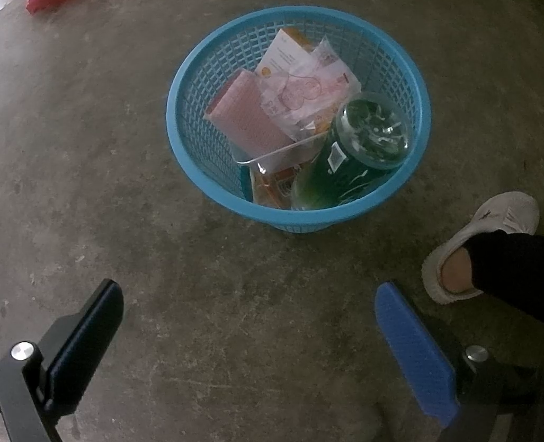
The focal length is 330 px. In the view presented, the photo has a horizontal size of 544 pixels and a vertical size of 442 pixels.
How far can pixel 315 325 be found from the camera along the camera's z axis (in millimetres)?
440

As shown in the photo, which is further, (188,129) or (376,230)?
(376,230)

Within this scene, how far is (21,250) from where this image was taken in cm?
50.9

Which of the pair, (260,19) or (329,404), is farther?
(329,404)

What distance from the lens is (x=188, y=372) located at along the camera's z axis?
43.6 centimetres

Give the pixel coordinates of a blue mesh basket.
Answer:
[192, 89]

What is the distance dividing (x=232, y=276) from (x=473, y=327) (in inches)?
14.93

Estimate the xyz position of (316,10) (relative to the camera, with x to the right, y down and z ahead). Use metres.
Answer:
(0.055, -0.234, 0.313)

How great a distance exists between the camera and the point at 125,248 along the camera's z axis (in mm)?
491

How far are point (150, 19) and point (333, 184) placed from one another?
63.8 cm

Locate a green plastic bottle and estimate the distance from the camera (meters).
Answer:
(357, 153), 0.251 meters

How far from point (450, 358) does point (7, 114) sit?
3.137 feet

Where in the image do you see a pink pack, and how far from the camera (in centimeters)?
(250,116), 34.5 centimeters

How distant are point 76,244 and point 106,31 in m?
0.534

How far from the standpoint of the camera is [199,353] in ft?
1.451

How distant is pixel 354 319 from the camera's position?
0.438 m

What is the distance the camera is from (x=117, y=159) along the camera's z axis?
0.535 m

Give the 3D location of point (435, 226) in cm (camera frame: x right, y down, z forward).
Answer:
(25.0, 1.1, 45.9)

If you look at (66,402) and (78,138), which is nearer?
(66,402)

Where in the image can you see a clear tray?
[282, 153]

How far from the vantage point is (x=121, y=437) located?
1.350 ft
